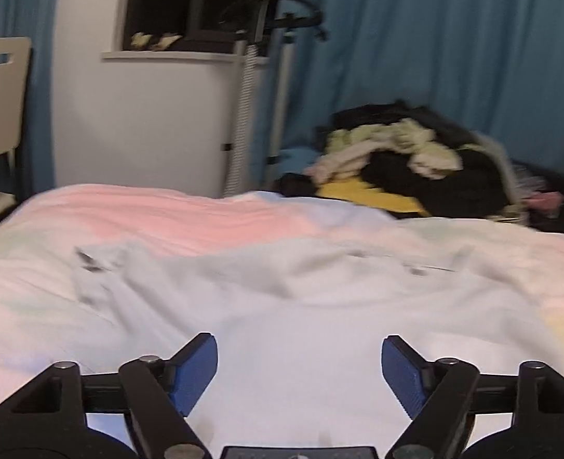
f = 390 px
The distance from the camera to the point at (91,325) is 308 millimeters.
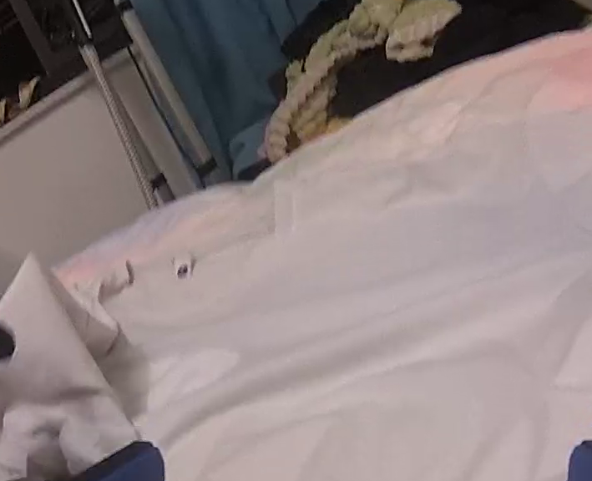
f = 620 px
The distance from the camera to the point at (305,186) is 504 millimeters.
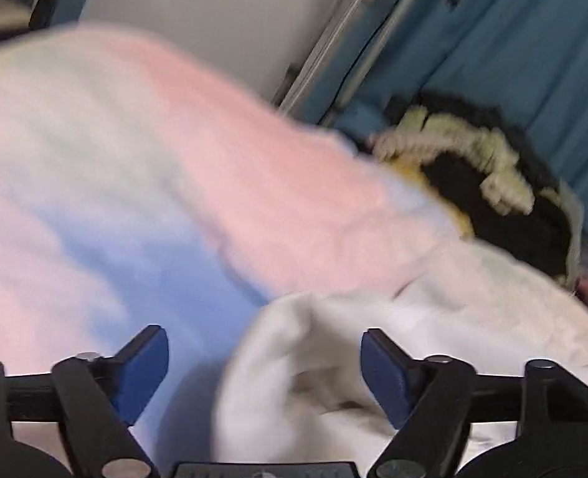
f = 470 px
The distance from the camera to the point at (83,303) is 234 millimeters.
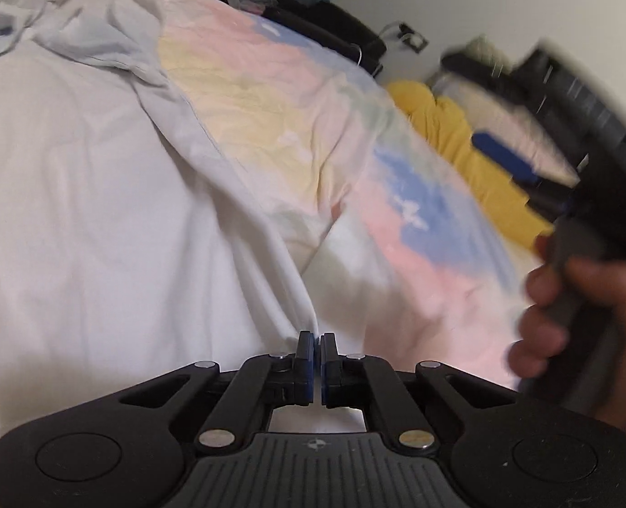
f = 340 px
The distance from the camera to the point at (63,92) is 195 millimeters.
